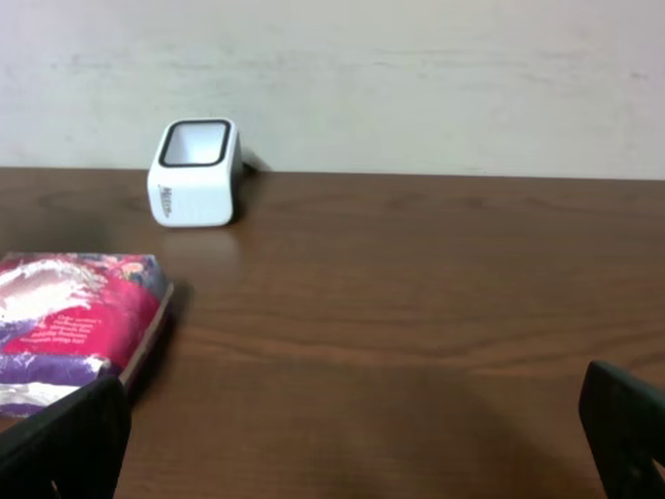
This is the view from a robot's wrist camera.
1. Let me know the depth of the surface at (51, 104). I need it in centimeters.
61.5
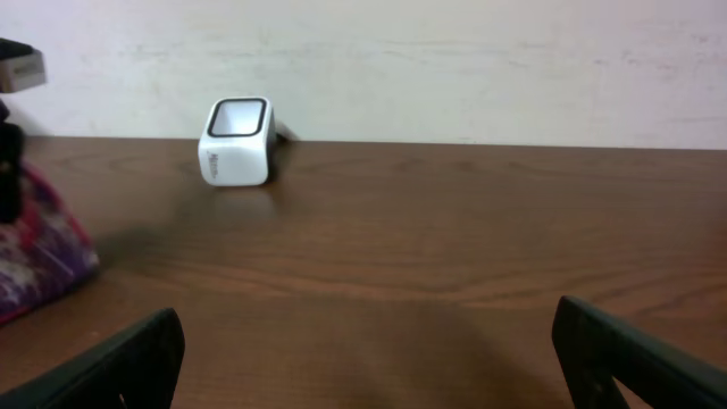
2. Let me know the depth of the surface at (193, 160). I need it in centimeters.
56.6
